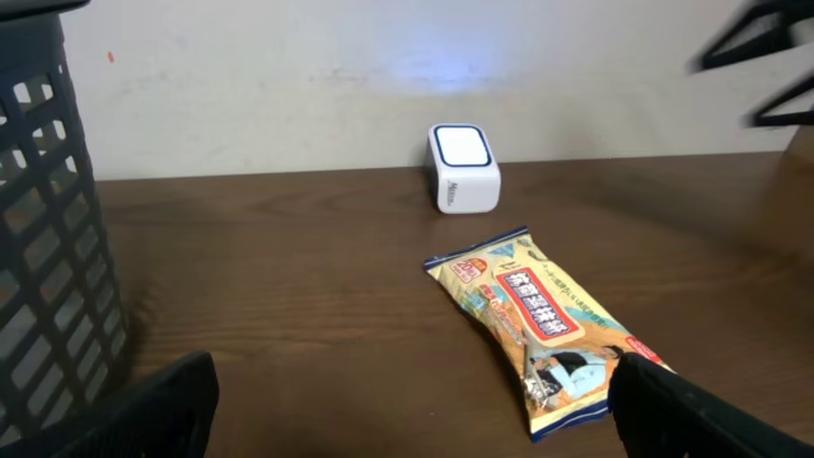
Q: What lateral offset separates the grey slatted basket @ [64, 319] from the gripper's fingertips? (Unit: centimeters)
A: 20.5 centimeters left
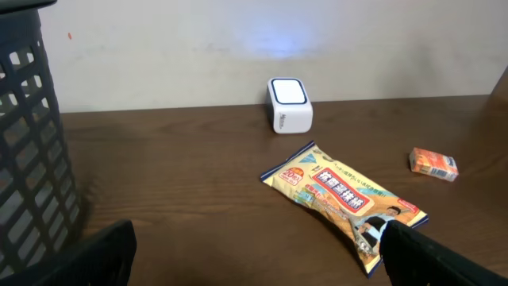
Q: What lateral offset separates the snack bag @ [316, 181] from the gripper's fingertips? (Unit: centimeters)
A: 9.1 centimeters right
